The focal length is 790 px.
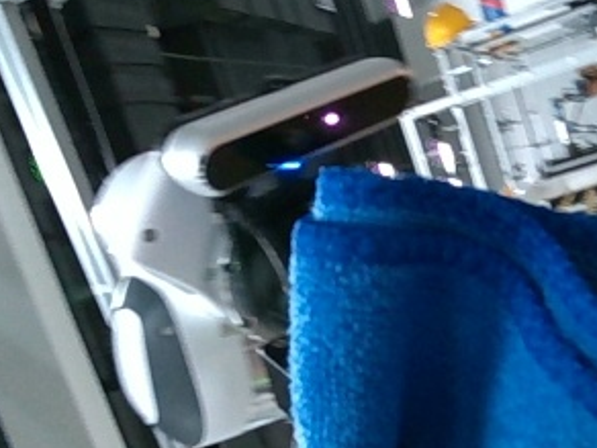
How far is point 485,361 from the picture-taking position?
131 mm

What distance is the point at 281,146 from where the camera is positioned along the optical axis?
0.902 feet

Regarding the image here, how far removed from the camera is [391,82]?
284 mm

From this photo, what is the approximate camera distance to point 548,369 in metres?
0.127

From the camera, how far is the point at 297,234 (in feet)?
0.404

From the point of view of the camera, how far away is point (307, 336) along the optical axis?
12.5 cm

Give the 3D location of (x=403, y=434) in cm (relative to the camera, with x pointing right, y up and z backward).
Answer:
(1.9, -3.8, -13.8)

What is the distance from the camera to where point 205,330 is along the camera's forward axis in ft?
0.946

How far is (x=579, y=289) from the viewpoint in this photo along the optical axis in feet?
0.406

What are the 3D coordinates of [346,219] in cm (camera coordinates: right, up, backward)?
(0.8, 0.1, -12.4)

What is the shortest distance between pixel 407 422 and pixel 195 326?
0.528 ft

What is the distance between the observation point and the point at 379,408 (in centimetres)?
12.9

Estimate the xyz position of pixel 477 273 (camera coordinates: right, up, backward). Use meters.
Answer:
(0.029, -0.008, -0.125)
